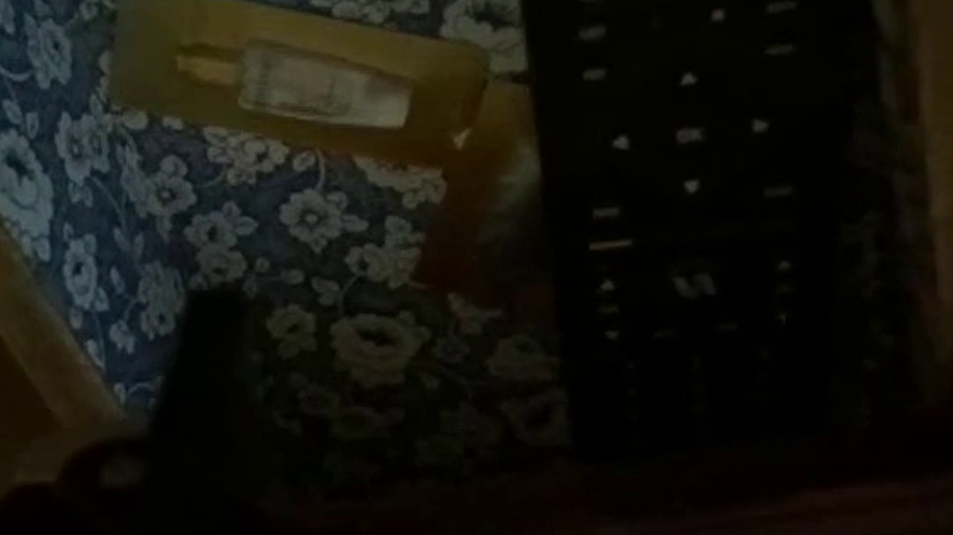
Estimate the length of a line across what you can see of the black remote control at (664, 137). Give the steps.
Actual size ≈ 5.5 cm
Endpoints: (539, 152), (852, 116)
Size in pixels = sqrt((852 - 539)^2 + (152 - 116)^2) = 315 px
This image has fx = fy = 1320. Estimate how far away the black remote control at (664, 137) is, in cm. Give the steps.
Depth = focal length * actual size / size in pixels = 1320 * 5.5 / 315 = 23.0 cm
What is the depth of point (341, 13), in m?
0.255
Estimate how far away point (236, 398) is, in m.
0.137
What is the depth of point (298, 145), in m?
0.274
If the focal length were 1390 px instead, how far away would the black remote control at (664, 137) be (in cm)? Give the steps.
Depth = focal length * actual size / size in pixels = 1390 * 5.5 / 315 = 24.3 cm
